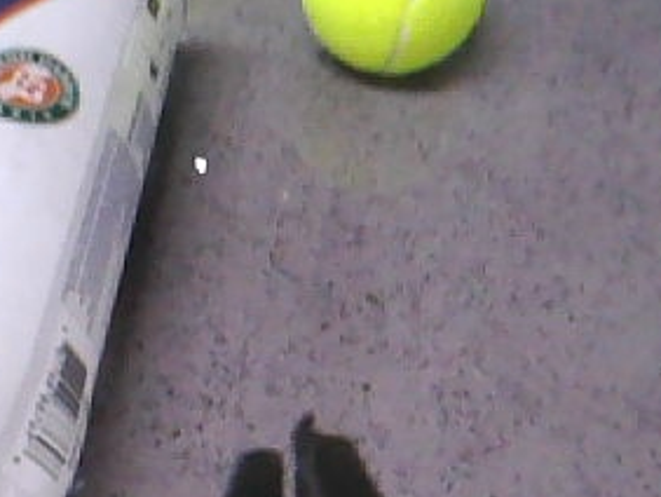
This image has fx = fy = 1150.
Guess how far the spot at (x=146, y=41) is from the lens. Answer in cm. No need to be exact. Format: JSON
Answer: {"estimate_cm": 35}
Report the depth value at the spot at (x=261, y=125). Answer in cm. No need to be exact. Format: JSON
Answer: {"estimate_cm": 41}
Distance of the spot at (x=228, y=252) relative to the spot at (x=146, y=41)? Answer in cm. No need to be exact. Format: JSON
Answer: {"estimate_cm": 7}
